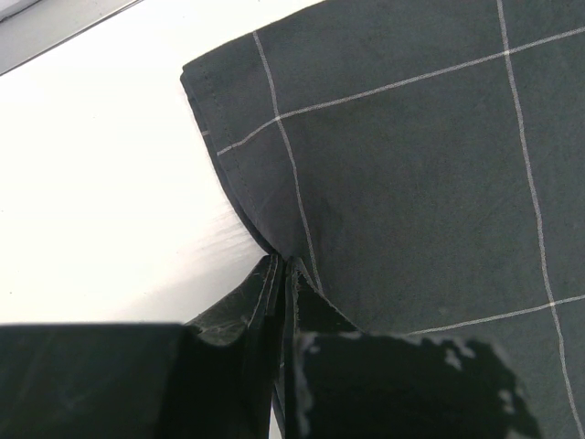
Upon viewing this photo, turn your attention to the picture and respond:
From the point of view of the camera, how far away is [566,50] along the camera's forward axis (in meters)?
0.14

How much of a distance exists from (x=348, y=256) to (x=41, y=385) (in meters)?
0.14

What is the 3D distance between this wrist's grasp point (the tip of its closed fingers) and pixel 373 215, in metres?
0.04

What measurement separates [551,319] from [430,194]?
0.254ft

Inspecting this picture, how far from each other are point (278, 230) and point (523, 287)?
0.11 metres

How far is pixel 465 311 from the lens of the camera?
0.526ft

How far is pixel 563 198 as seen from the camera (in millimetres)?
151

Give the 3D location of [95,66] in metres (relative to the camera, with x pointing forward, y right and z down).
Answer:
(0.142, -0.081, -0.063)

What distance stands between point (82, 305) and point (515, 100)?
20.7 centimetres

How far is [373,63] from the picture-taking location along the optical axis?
0.485 ft

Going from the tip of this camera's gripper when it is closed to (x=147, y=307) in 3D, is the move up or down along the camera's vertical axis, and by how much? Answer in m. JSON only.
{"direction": "down", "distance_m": 0.021}

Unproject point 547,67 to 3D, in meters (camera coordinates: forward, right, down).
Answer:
(0.144, 0.102, -0.063)

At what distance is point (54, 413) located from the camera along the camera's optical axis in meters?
0.03

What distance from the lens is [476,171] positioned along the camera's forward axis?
154mm

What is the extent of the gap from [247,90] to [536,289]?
0.499 ft

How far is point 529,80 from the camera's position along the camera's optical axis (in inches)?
5.75

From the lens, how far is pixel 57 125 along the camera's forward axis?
0.15 metres

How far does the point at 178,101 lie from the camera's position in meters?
0.14

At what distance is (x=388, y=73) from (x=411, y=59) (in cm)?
1.1

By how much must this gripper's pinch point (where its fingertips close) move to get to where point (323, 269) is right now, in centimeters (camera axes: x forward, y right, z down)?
(1.3, 1.7, 0.5)

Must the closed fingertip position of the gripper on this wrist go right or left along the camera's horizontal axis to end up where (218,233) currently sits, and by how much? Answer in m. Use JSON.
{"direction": "left", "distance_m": 0.028}

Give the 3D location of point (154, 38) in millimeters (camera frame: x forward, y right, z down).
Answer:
(139, -55, -72)
